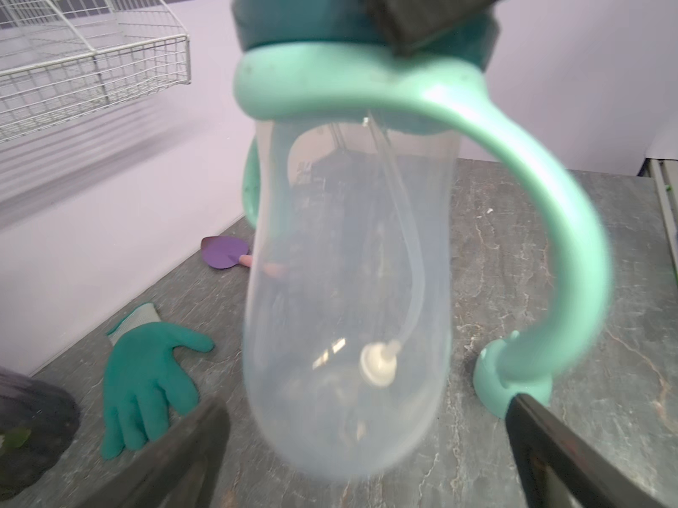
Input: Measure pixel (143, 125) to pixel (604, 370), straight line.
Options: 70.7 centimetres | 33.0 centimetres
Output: 70.7 centimetres
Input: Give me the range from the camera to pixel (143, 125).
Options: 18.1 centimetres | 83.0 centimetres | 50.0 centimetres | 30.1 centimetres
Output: 50.0 centimetres
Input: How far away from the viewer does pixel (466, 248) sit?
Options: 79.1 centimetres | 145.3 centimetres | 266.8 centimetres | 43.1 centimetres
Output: 43.1 centimetres
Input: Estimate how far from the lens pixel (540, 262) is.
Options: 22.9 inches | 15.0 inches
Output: 15.0 inches
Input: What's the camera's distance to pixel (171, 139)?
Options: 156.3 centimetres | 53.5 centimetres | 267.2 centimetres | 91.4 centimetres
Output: 53.5 centimetres
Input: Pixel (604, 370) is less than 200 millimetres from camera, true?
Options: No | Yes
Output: No
